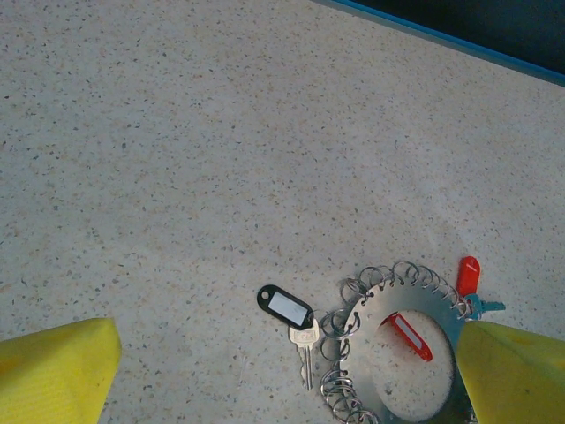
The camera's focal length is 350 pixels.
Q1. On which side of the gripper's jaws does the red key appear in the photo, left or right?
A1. right

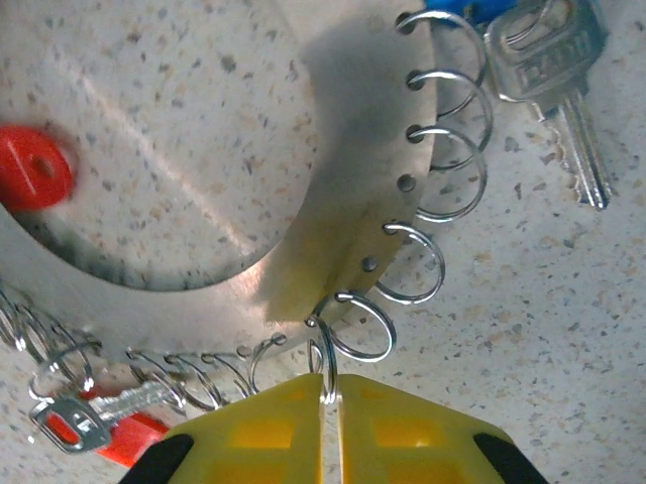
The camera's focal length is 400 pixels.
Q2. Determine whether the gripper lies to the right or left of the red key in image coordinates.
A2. right

